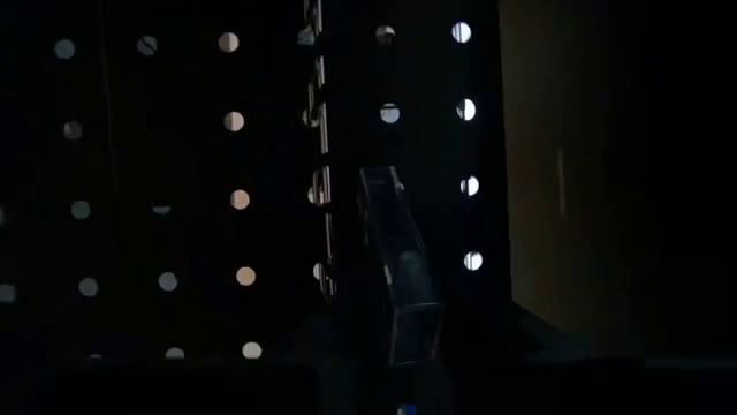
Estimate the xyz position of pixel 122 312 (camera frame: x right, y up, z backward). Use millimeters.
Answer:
(-103, -43, -155)

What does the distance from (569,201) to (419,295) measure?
0.11m

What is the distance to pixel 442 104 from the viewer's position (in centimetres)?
15.8

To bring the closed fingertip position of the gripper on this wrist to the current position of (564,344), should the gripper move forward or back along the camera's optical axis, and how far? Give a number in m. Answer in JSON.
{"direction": "back", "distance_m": 0.046}

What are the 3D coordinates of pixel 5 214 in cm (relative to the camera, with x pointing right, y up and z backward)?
(-14.8, -0.2, -15.1)

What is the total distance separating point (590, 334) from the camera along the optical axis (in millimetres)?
165

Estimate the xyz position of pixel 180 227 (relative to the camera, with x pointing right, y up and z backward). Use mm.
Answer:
(-79, -8, -155)

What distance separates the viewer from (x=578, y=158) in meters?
0.16

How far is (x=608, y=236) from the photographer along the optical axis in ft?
0.54

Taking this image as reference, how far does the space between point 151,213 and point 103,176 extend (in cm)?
2.4

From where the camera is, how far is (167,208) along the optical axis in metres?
0.15

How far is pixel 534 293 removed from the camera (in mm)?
168

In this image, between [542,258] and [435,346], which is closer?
[435,346]

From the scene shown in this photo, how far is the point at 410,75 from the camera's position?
0.16 m

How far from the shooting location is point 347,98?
15.6cm

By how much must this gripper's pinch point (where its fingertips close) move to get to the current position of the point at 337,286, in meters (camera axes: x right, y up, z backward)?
(-0.024, -0.013, -0.042)

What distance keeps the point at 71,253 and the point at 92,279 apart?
0.045 feet

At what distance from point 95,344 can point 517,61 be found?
0.709 ft

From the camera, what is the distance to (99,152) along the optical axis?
0.15 m

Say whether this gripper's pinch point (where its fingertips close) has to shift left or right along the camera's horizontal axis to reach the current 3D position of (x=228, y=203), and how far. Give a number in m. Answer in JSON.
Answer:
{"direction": "left", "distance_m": 0.069}

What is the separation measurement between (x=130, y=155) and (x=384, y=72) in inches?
4.30

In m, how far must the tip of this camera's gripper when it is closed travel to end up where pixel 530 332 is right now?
0.05

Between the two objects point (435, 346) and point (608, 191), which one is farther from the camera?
point (608, 191)
